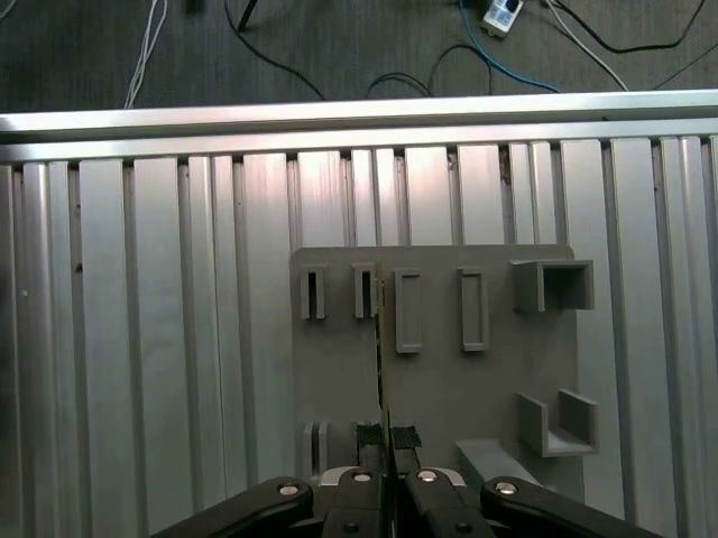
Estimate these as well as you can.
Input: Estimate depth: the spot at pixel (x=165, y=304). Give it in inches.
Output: 12.6 inches
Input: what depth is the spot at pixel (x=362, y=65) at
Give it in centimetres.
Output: 117.5 centimetres
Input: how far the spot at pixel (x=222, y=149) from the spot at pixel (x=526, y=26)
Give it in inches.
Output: 47.0 inches
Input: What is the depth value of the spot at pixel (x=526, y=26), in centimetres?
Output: 120.1 centimetres
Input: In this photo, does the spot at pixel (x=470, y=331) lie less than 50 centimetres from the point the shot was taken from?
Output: yes
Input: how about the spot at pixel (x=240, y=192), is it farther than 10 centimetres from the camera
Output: yes
